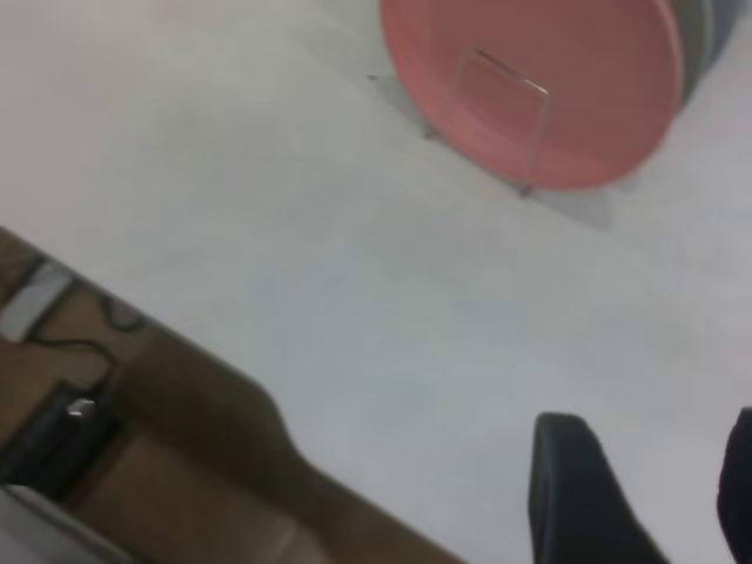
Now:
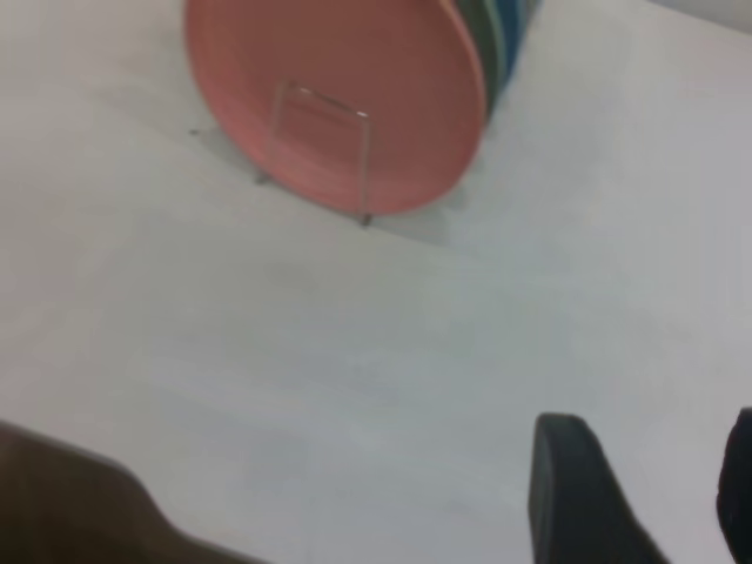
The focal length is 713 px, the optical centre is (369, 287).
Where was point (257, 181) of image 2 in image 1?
[425, 135]
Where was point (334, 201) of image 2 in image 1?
[498, 168]
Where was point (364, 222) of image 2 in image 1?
[524, 193]
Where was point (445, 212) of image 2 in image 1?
[614, 195]
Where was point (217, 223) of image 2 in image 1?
[380, 175]
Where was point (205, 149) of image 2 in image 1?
[379, 97]
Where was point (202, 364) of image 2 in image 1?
[346, 312]
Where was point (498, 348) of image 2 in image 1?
[642, 349]
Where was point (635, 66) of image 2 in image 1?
out of view
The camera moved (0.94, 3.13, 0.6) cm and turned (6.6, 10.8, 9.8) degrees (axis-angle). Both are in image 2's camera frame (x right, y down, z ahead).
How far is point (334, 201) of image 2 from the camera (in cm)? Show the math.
Match in image 1: (498, 168)
Lens distortion: small
Corrected for the turn = (498, 168) rotated by (-6.6, -10.8, -9.8) degrees = (347, 244)
Parallax in y = 244 - 201 = 43 px
Pixels from centre = 244 - 287 = -43 px
Depth = (focal length · move down - pixels from centre · move ahead) / parallax = (713 · 3.13 - (-43) · 0.6) / 43 = (2231.69 - (-25.8)) / 43 = 2257.49 / 43 = 52.5 cm
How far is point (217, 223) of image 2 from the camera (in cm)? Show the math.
Match in image 1: (380, 175)
Lens distortion: small
Corrected for the turn = (380, 175) rotated by (-6.6, -10.8, -9.8) degrees = (233, 268)
Parallax in y = 268 - 223 = 45 px
Pixels from centre = 268 - 287 = -19 px
Depth = (focal length · move down - pixels from centre · move ahead) / parallax = (713 · 3.13 - (-19) · 0.6) / 45 = (2231.69 - (-11.4)) / 45 = 2243.09 / 45 = 49.8 cm
